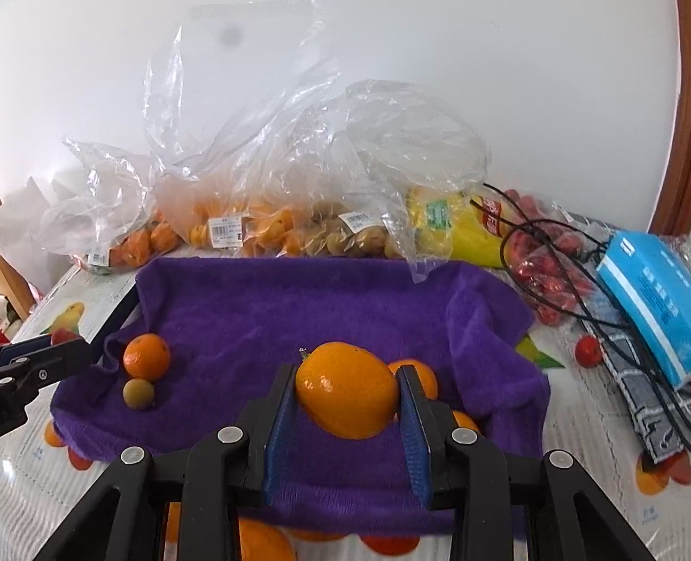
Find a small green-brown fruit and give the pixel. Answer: (138, 394)
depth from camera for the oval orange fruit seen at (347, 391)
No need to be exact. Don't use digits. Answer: Ten centimetres.
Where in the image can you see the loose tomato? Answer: (588, 351)
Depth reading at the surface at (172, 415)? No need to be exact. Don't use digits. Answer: Twenty-one centimetres.
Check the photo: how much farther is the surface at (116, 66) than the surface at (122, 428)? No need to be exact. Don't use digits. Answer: Fourteen centimetres.
